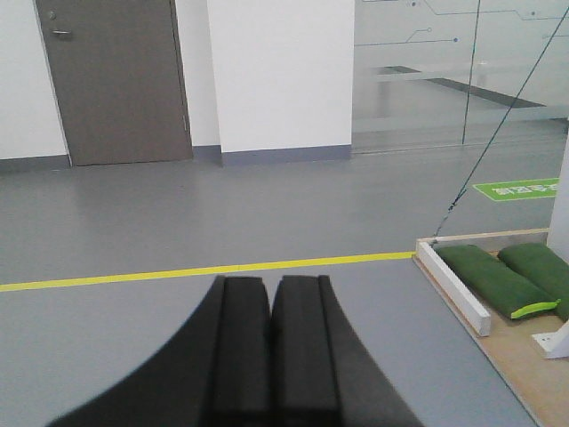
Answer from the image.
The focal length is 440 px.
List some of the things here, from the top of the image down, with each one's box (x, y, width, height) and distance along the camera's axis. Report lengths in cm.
1. brown door: [36, 0, 155, 165]; 310.5 cm
2. dark green cushion: [498, 243, 71, 78]; 162.8 cm
3. dark green cushion: [437, 245, 120, 74]; 146.3 cm

